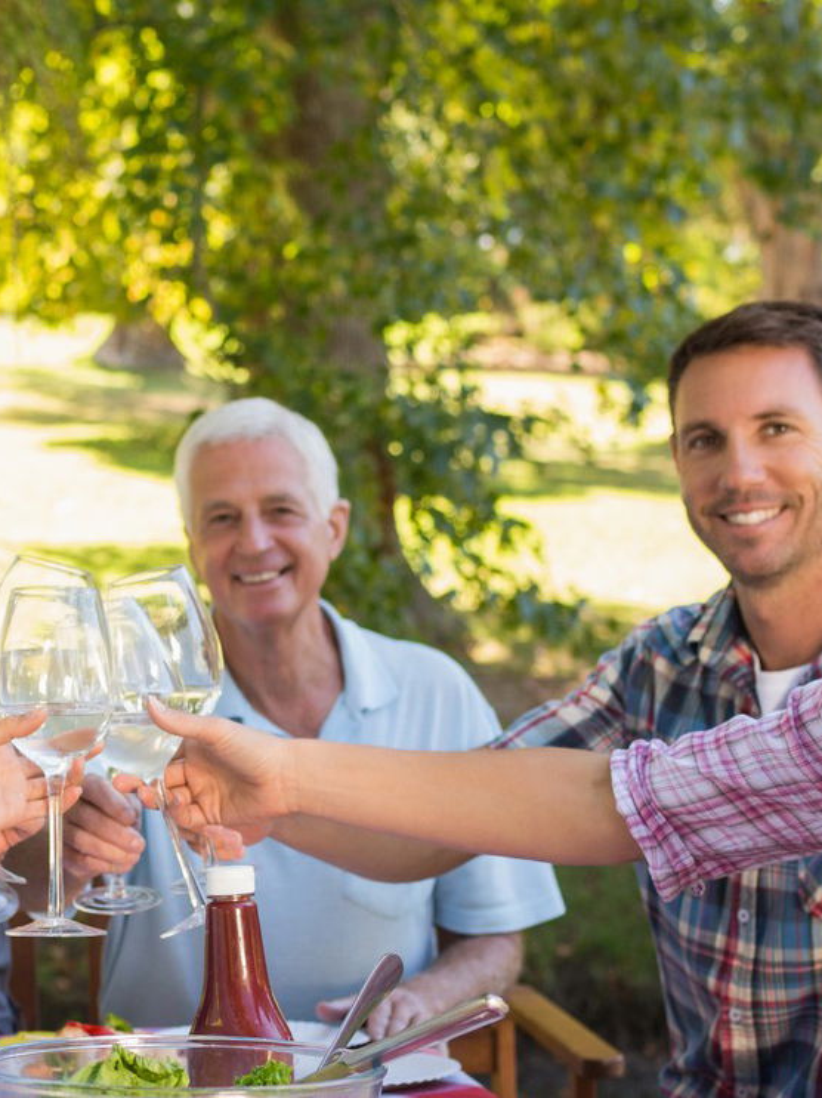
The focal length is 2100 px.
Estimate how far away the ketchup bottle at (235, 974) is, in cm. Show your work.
Endpoints: (231, 865), (231, 1083)
Physical size: about 26.5 cm
Size in pixels = 1083 - 865 = 218 px
Depth = focal length * physical size / size in pixels = 2100 * 26.5 / 218 = 255.3 cm
